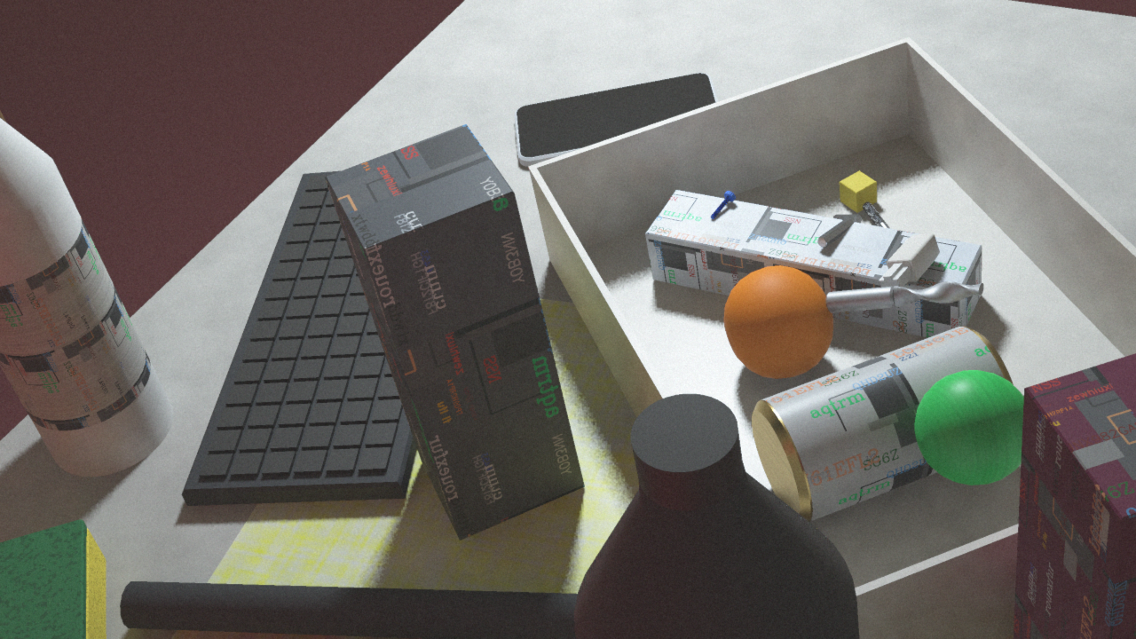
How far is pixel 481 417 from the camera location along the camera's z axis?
771mm

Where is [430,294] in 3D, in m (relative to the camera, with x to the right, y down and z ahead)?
(-0.064, -0.012, 0.713)

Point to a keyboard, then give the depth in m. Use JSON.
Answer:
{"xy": [306, 382], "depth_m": 0.909}

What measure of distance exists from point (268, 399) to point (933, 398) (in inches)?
15.64

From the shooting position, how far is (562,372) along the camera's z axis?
90.3cm

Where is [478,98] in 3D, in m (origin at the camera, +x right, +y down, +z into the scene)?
(-0.067, -0.167, 1.142)

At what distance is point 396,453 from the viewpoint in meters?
0.856

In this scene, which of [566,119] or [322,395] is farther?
[566,119]

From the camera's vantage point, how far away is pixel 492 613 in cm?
74.8

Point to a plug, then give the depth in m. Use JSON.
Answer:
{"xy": [911, 260], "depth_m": 0.831}

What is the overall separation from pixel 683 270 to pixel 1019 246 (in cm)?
20.1

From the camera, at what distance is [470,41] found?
3.955 ft

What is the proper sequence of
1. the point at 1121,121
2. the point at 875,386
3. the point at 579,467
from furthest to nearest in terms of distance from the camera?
the point at 1121,121 > the point at 579,467 > the point at 875,386

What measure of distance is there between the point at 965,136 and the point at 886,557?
11.85 inches

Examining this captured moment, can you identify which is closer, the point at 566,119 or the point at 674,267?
the point at 674,267

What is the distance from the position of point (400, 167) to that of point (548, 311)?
23.9 cm

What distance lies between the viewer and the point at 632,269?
3.143 feet

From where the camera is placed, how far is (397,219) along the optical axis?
2.283ft

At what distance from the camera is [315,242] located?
39.82 inches
